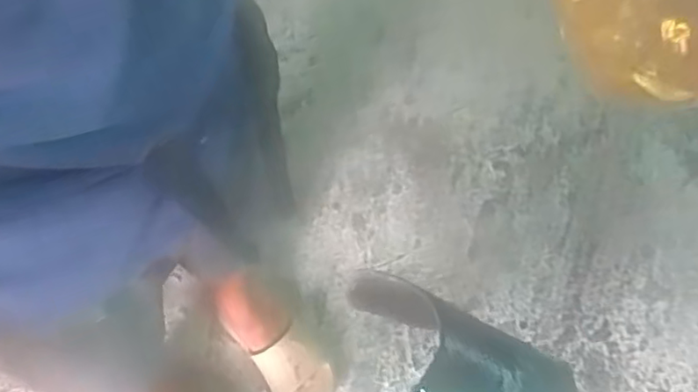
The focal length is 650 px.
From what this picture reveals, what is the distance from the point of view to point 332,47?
1576 millimetres

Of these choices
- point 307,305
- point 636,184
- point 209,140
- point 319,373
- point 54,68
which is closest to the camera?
point 54,68

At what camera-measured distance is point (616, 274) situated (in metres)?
1.352

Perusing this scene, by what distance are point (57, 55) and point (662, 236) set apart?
4.434ft

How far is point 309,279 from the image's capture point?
4.210 ft

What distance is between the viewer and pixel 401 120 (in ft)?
4.945

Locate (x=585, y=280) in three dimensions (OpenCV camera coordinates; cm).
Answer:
(45.8, 17.5, 133.4)

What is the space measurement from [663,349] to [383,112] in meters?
0.739

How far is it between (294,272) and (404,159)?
351 millimetres

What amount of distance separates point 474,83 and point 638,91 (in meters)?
0.386

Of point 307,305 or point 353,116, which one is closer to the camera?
point 307,305

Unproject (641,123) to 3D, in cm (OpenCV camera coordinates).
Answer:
(62.9, -14.7, 155.0)

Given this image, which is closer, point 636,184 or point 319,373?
point 319,373

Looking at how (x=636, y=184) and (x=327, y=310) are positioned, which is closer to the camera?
(x=327, y=310)

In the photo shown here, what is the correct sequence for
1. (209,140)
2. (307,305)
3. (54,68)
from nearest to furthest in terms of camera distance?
(54,68), (209,140), (307,305)

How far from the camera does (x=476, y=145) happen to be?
1.482 meters

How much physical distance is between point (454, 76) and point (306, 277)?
0.622 metres

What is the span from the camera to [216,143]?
504 millimetres

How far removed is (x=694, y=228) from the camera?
1.422 meters

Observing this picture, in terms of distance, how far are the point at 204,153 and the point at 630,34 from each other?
1.498 m

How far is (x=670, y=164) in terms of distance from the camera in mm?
1492

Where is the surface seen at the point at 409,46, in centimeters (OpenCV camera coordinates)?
(13.0, -34.3, 161.9)

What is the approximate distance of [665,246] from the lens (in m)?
1.392
